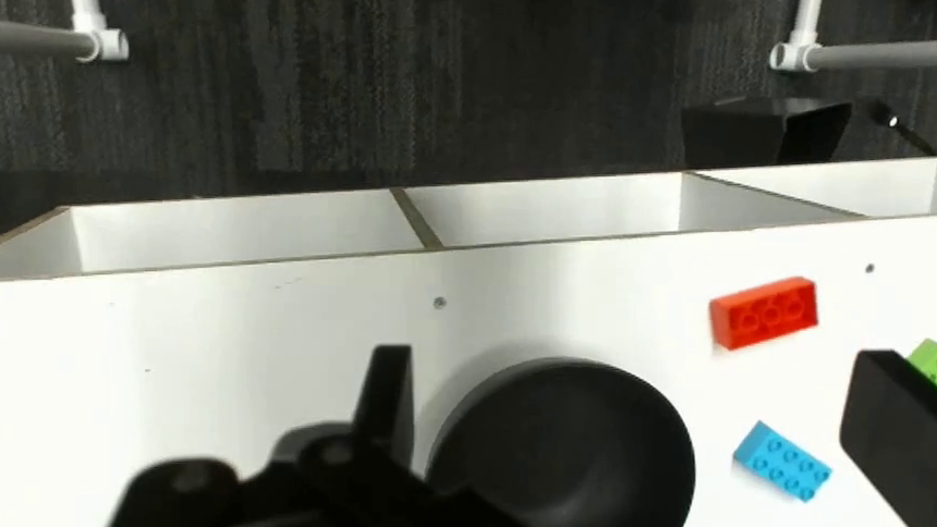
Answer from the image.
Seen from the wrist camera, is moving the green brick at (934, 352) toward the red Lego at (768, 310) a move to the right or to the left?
left

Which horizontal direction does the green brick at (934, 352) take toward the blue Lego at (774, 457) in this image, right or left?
left

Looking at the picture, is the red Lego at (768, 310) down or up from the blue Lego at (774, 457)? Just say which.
up

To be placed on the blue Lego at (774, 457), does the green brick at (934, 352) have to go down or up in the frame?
down

